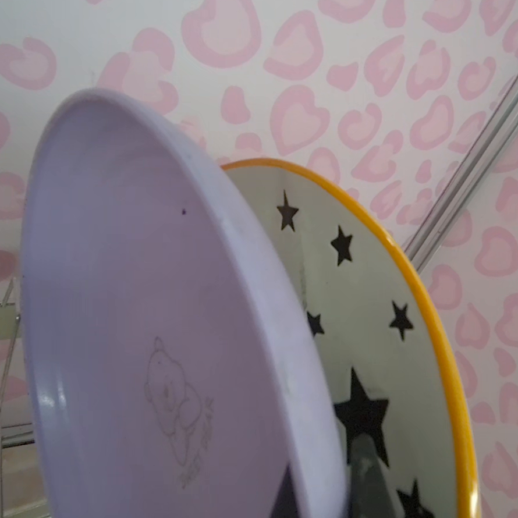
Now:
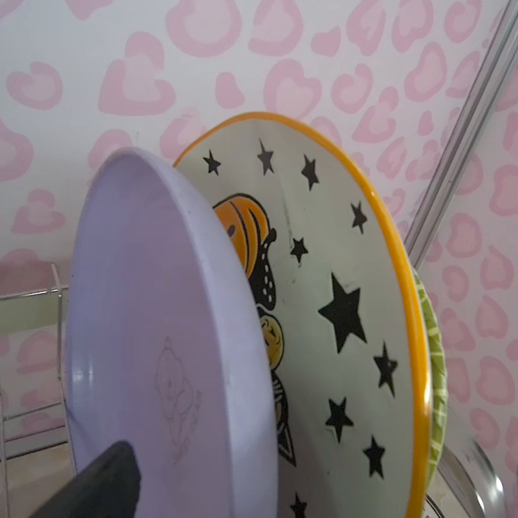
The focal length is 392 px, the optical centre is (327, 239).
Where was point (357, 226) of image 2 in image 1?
[397, 329]
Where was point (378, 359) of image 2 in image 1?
[404, 496]
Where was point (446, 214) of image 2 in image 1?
[429, 263]
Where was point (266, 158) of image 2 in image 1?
[288, 213]
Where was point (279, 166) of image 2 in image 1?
[303, 225]
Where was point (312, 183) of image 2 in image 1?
[342, 258]
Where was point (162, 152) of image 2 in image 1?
hidden
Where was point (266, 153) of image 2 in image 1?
[290, 208]
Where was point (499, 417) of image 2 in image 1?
hidden
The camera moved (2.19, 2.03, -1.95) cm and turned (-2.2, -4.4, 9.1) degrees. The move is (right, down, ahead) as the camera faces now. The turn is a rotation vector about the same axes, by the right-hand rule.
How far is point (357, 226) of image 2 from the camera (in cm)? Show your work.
Same point in image 1: (397, 329)
Lens distortion: small, but non-square pixels can throw off triangulation
Estimated depth ≈ 13.1 cm
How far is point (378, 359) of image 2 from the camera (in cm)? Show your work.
Same point in image 1: (404, 496)
Lens distortion: small, but non-square pixels can throw off triangulation
Estimated depth ≈ 12.4 cm
